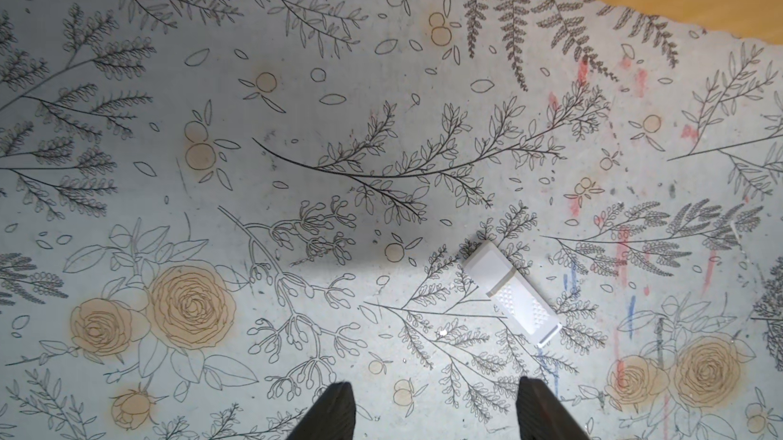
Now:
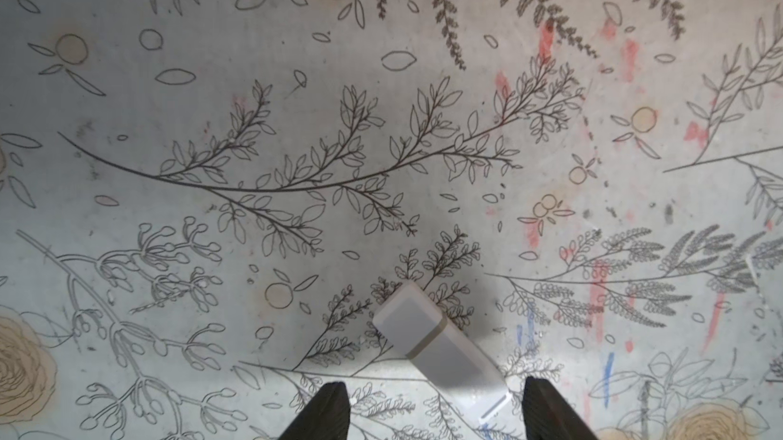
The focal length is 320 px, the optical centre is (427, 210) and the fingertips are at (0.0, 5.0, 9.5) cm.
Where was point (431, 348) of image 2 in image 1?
[504, 289]
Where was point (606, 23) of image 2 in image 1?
[624, 58]
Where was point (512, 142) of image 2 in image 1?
[559, 141]
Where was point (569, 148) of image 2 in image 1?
[600, 144]
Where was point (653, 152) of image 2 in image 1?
[659, 146]
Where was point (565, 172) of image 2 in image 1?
[597, 161]
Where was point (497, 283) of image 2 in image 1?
[549, 243]
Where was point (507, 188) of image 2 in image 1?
[556, 173]
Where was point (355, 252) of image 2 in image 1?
[448, 220]
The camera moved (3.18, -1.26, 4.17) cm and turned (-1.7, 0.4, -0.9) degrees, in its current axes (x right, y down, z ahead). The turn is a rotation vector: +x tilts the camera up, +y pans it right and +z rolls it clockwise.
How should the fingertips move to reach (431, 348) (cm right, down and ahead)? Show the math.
Match in image 1: (504, 289)
Lens distortion: small
Without the rotation = (504, 289) rotated by (1.7, -0.4, 0.9) degrees = (500, 280)
Shift in x = 500 − 431 = 69 px
Pixels from centre = 500 − 427 = 73 px
Depth = (focal length × move right − pixels from centre × move ahead) / shift = (320 × 3.18 − 73 × 4.17) / 69 = (1017.6 − 304.41) / 69 = 713.19 / 69 = 10.3 cm
Right of the camera ≈ 0.1 cm
Down from the camera ≈ 4.2 cm
Offset = (right, down, depth) − fingertips = (0.1, 4.2, 10.3) − (0.0, 5.0, 9.5) = (0.1, -0.8, 0.8) cm
Would the fingertips close on that exact spot? maybe
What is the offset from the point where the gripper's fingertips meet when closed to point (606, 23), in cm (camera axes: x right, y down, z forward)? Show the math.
Match in image 1: (624, 58)
Lens distortion: small
Without the rotation = (624, 58) rotated by (1.7, -0.4, 0.9) degrees = (626, 50)
Shift in y = 50 − 23 = 27 px
Pixels from centre = 50 − 210 = -160 px
Depth = (focal length × move down − pixels from centre × move ahead) / shift = (320 × (-1.26) − (-160) × 4.17) / 27 = (-403.2 − (-667.2)) / 27 = 264 / 27 = 9.8 cm
Right of the camera ≈ 5.5 cm
Down from the camera ≈ -5.4 cm
Offset = (right, down, depth) − fingertips = (5.5, -5.4, 9.8) − (0.0, 5.0, 9.5) = (5.5, -10.4, 0.3) cm
Would the fingertips close on that exact spot? no
